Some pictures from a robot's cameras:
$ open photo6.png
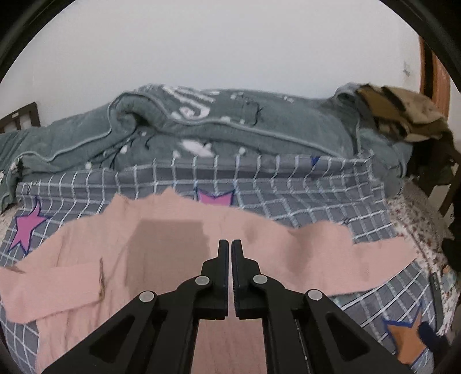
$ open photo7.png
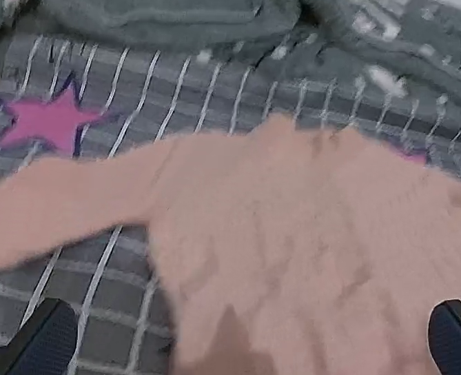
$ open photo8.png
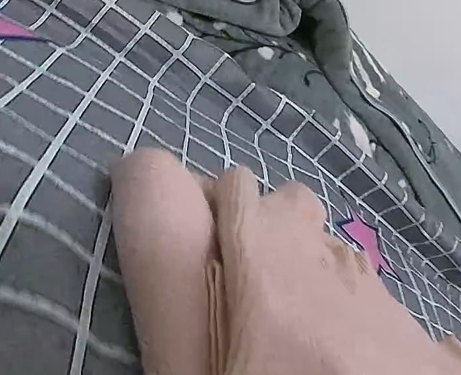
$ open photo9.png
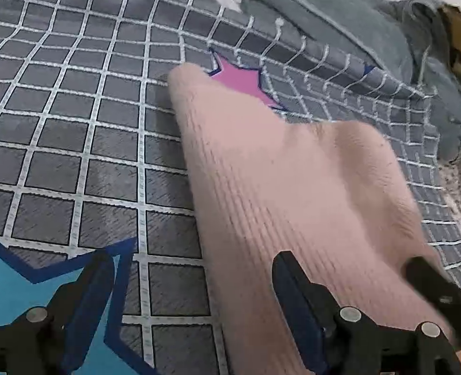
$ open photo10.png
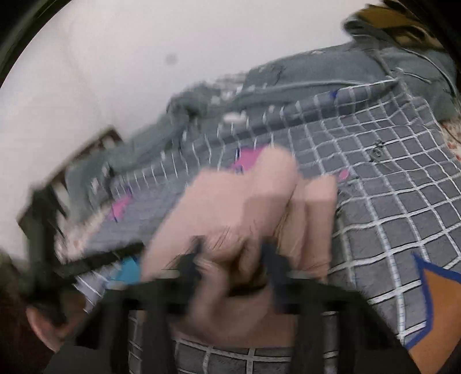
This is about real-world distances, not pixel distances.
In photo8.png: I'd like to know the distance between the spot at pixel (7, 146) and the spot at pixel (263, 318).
The straight-line distance between the spot at pixel (7, 146) and the spot at pixel (263, 318) is 149 millimetres.
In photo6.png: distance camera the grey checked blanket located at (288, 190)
Along the camera's viewing axis, the grey checked blanket located at (288, 190) is 378 millimetres out.
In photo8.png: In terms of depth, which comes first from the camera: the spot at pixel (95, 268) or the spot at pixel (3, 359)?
Of the spot at pixel (95, 268) and the spot at pixel (3, 359), the lower depth value goes to the spot at pixel (3, 359).
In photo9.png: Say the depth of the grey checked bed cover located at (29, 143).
The grey checked bed cover located at (29, 143) has a depth from the camera of 184 millimetres.
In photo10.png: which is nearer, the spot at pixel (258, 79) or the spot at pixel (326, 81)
Comparing the spot at pixel (258, 79) with the spot at pixel (326, 81), the nearer to the camera is the spot at pixel (326, 81).
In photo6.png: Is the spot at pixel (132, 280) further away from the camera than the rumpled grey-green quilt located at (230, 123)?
no
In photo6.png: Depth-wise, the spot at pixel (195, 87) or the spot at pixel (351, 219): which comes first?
Out of the spot at pixel (195, 87) and the spot at pixel (351, 219), closest to the camera is the spot at pixel (351, 219).
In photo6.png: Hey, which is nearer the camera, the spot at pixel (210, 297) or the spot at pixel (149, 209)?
The spot at pixel (210, 297) and the spot at pixel (149, 209) differ in depth, and the closer of them is the spot at pixel (210, 297).
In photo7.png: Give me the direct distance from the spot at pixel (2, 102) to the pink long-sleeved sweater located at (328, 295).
The distance separating the spot at pixel (2, 102) and the pink long-sleeved sweater located at (328, 295) is roughly 467 millimetres.
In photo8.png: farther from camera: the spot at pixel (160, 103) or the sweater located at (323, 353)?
As for the spot at pixel (160, 103) and the sweater located at (323, 353), the farther away is the spot at pixel (160, 103).
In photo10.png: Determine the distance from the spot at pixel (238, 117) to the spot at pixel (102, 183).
Taking depth into account, the spot at pixel (238, 117) and the spot at pixel (102, 183) are 641 millimetres apart.
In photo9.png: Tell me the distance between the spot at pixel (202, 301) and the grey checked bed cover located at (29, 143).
Between the spot at pixel (202, 301) and the grey checked bed cover located at (29, 143), the distance is 168 millimetres.
